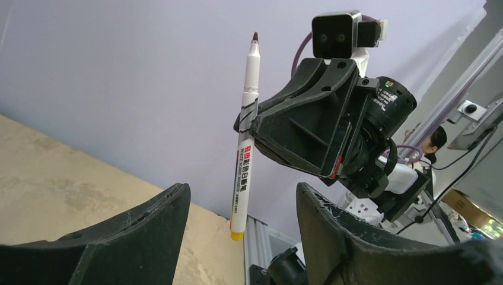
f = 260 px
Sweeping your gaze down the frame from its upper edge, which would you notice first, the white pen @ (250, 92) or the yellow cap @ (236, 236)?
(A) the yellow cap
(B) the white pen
B

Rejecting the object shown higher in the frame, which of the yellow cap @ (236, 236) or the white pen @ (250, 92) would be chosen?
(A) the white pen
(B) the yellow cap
B

